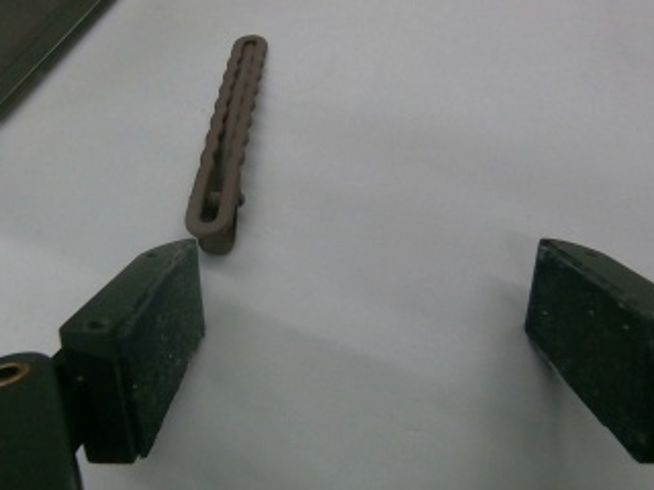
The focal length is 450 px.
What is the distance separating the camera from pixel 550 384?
95 mm

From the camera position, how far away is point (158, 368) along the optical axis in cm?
7.0

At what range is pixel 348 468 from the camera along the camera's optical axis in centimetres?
8.8

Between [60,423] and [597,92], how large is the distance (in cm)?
15.5

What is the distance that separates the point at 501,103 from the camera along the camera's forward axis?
13.3cm

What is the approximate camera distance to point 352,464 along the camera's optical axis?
88 mm

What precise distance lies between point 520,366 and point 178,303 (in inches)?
2.86

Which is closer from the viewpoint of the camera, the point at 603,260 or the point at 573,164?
the point at 603,260

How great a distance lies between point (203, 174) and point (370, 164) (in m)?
0.04

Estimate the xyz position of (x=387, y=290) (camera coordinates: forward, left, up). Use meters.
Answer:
(0.105, -0.014, -0.011)

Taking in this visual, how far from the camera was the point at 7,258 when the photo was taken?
0.365 ft

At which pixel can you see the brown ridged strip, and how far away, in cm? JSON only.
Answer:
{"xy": [227, 143], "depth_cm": 11.6}

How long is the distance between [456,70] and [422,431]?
4.24 inches

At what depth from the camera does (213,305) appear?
0.10 meters

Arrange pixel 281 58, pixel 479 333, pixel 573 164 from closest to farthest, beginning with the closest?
pixel 479 333, pixel 573 164, pixel 281 58

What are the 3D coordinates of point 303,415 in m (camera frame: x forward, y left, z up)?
(0.092, 0.005, -0.036)

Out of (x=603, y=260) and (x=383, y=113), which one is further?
(x=383, y=113)

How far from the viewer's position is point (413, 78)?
13.8 cm
